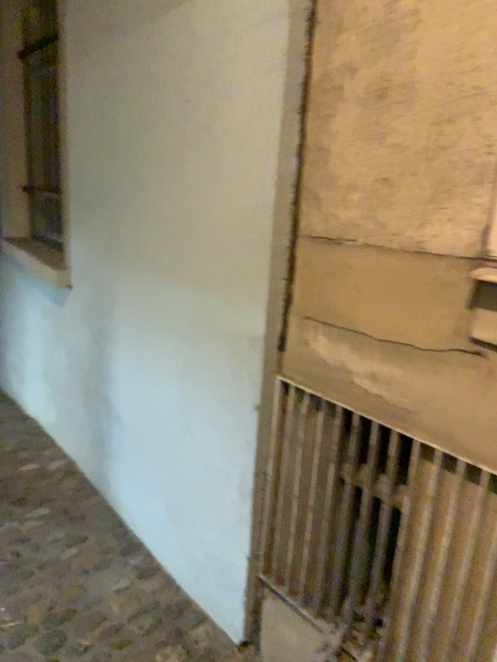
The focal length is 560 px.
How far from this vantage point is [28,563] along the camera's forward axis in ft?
6.99

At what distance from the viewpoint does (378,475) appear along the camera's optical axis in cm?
128

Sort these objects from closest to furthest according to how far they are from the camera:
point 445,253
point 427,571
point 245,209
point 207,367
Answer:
1. point 445,253
2. point 427,571
3. point 245,209
4. point 207,367

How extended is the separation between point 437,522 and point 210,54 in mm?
1315

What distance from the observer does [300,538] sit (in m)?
1.49

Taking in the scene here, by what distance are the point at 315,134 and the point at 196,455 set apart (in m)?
1.07

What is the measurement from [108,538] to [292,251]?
1534mm

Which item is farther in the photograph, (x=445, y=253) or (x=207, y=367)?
(x=207, y=367)

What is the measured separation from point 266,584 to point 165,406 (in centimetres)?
70

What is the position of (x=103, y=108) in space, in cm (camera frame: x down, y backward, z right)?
(-89, -231, -60)

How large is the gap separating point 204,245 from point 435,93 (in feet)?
2.64

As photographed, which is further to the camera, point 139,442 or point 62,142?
point 62,142

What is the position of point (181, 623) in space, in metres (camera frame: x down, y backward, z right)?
(0.97, -1.81, -0.22)

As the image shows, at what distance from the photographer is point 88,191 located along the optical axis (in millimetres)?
2574

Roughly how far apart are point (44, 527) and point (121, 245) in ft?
4.07

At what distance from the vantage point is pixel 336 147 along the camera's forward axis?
4.09 ft

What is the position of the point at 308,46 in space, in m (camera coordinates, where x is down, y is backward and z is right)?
(-0.63, -1.27, 0.14)

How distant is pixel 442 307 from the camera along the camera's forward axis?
1.09 metres

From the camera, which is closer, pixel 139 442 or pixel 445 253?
pixel 445 253

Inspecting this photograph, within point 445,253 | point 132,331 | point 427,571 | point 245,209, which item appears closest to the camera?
point 445,253

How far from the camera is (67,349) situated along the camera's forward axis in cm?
304

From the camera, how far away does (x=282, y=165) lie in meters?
1.33

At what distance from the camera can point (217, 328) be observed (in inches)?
64.4
